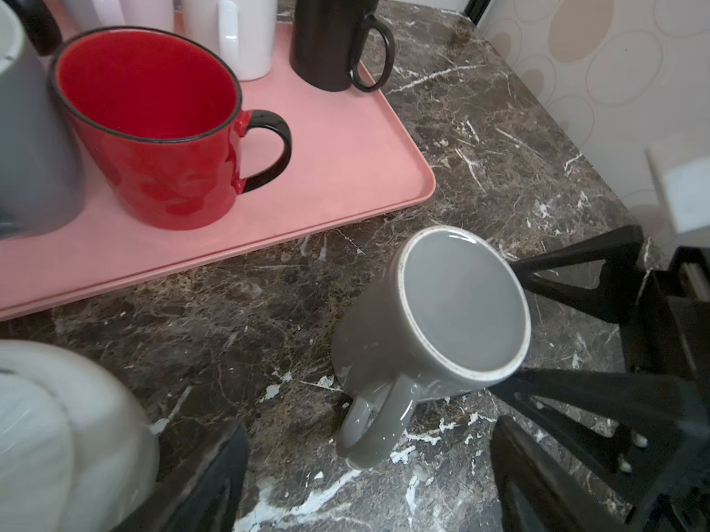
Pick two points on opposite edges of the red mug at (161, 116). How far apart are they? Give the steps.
Real size ≈ 9.2 cm
Edge pixels: (97, 163), (229, 68)
Size in pixels = √((229 − 97)² + (163 − 68)²) = 163 px
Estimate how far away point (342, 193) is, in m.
0.292
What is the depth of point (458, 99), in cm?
45.8
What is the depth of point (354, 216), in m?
0.285
